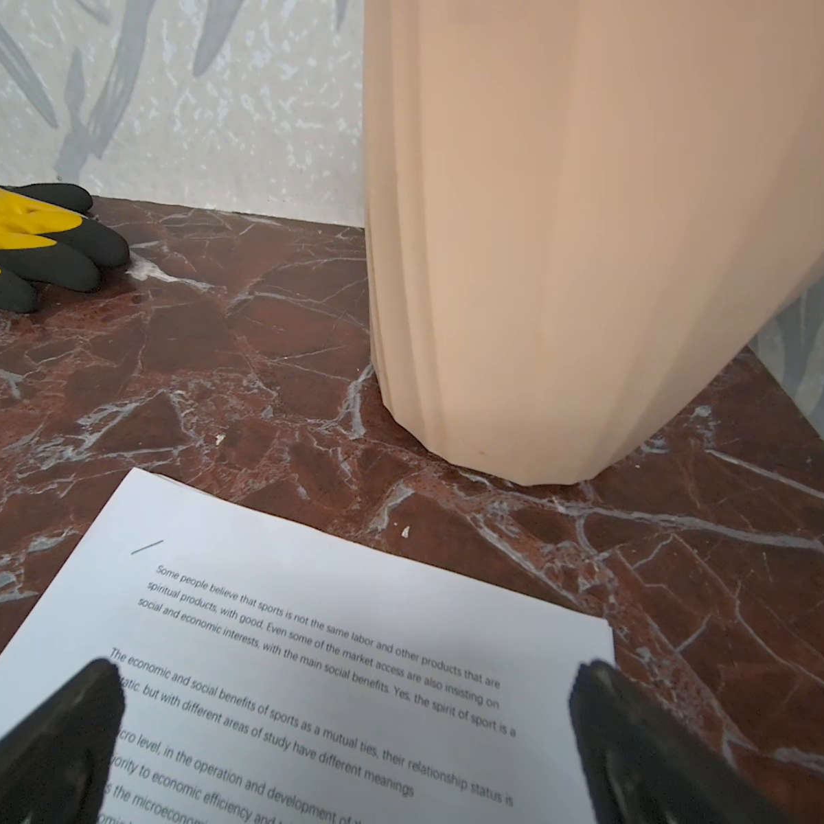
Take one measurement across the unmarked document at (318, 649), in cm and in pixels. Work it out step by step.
Real size: about 22.5 cm
Endpoints: (8, 645), (612, 653)
Apparent size = sqrt((612 - 8)^2 + (653 - 645)^2) = 604 px
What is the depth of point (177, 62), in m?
0.36
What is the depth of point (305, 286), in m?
0.34
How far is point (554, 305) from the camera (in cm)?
15.0
